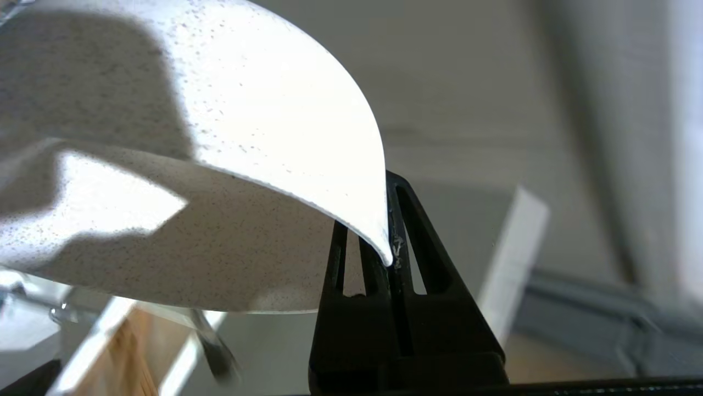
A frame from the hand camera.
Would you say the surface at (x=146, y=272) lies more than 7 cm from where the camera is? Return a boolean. true
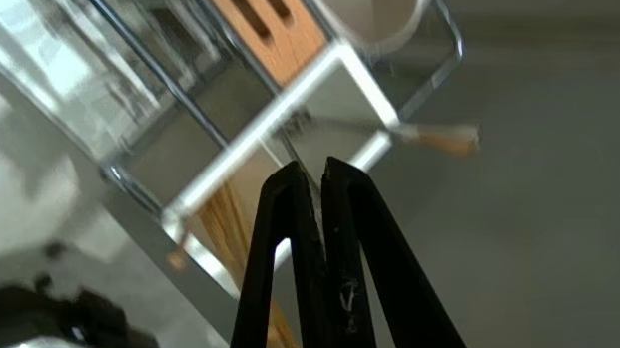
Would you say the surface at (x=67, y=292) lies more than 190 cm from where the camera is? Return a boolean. false
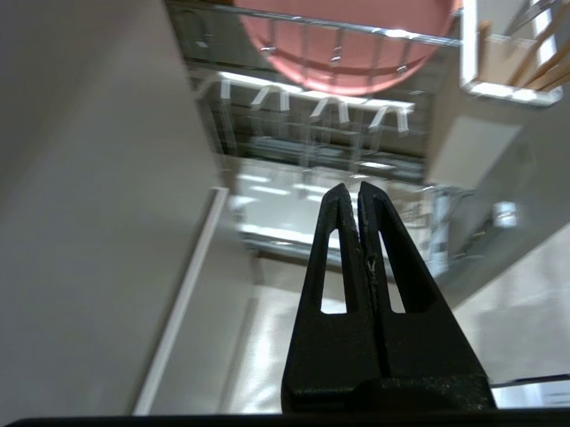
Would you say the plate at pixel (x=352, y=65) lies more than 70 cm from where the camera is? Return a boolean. false
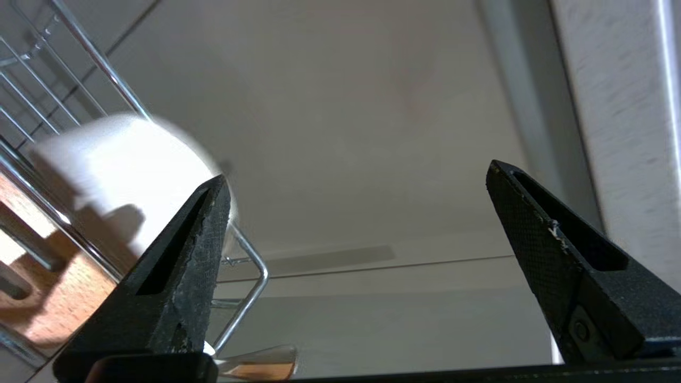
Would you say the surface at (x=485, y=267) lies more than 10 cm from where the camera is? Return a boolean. true
